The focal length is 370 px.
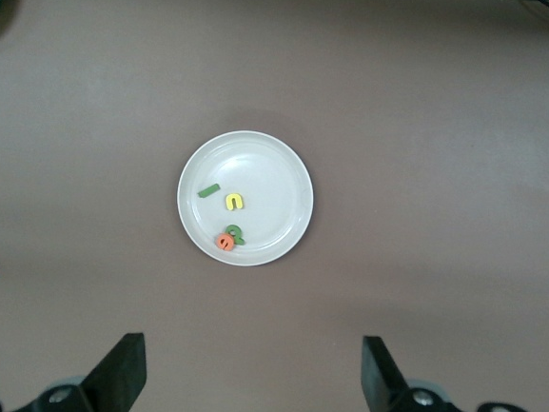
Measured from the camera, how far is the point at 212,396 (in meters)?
0.594

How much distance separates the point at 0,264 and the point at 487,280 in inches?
30.22

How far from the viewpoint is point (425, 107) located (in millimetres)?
546

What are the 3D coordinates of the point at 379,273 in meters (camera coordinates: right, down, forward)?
(0.163, 0.105, 0.570)

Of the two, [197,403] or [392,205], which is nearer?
[392,205]

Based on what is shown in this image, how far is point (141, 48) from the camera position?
1.788ft

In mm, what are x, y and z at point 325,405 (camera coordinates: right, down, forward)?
(84, 326, 591)

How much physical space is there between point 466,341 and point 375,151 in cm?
33.6

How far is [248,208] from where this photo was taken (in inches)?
22.08

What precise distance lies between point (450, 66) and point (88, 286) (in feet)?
2.135

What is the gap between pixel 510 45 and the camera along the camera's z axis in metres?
0.535

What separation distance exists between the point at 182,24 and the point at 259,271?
0.386 meters

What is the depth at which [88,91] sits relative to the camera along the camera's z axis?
0.552 metres

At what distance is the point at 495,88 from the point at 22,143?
71.7 centimetres

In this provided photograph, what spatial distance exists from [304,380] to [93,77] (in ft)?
1.872

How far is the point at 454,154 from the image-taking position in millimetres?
551

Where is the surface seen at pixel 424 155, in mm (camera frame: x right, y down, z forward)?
(228, -76, 552)

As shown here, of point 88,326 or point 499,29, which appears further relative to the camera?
point 88,326

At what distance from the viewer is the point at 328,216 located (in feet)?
1.850

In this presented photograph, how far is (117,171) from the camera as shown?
0.563 meters

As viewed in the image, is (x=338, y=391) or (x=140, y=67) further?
(x=338, y=391)
